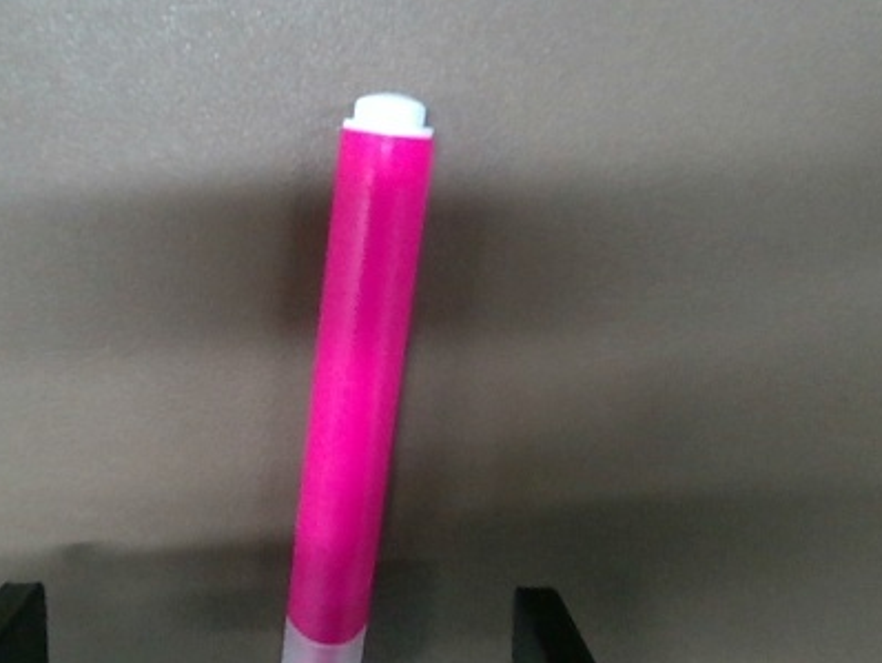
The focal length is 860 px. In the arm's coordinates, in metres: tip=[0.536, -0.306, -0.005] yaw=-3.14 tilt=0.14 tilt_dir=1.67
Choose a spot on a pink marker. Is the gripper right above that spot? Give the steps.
Pink marker: at (360, 386)
Spot straight below the gripper: (280, 611)
Gap right in the picture ≈ 0.014 m
Gap up in the picture ≈ 0.051 m
Picture right, in the arm's axes = (cos(yaw), sin(yaw)) = (cos(-3.14), sin(-3.14)) = (-1.000, -0.002)
Picture up, in the arm's axes = (-sin(yaw), cos(yaw)) = (0.002, -1.000)
Move = gap right × picture right + gap up × picture up = 0.014 × (-1.000, -0.002) + 0.051 × (0.002, -1.000) = (-0.014, -0.051) m
Goal = tip + move = (0.536, -0.306) + (-0.014, -0.051) = (0.522, -0.357) m
Distance to move = √((-0.014)² + (-0.051)²) = 0.053 m
Lined up (within 0.02 m)? 0.053 ≥ 0.02, so no
